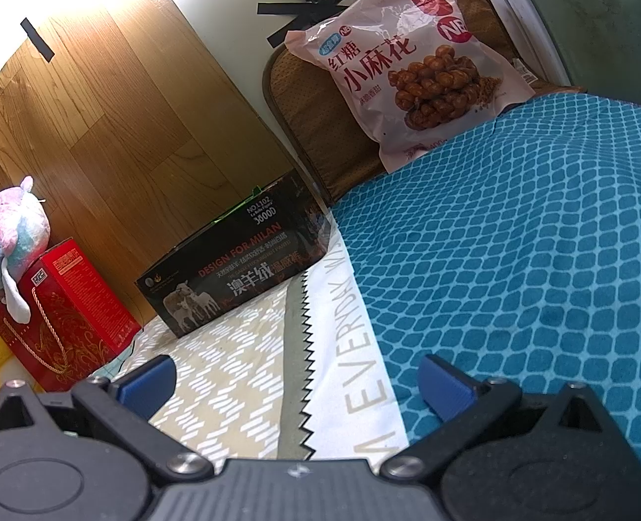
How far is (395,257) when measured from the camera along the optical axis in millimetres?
249

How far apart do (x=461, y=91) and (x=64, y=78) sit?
0.575 metres

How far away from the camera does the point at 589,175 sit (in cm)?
16.7

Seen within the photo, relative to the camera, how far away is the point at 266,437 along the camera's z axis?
6.58 inches

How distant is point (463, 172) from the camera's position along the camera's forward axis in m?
0.299

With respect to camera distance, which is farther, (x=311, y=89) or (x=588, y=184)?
(x=311, y=89)

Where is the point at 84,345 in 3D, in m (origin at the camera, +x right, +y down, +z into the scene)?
(-0.357, 0.131, 0.458)

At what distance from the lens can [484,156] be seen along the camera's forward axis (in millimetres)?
283

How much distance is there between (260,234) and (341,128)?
22.0cm

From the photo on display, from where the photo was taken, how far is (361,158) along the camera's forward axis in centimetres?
48.7

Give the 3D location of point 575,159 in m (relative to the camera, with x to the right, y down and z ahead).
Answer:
(0.167, -0.065, 0.186)

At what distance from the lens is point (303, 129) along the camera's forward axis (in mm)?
479

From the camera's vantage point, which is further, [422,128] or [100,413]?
[422,128]

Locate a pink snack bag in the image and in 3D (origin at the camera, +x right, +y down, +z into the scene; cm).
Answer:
(410, 57), at (10.6, -23.0, 35.8)

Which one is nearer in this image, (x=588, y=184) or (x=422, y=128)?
(x=588, y=184)

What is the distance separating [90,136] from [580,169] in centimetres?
59.6

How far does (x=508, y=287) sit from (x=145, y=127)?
1.623 ft

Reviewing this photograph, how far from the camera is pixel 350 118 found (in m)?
0.465
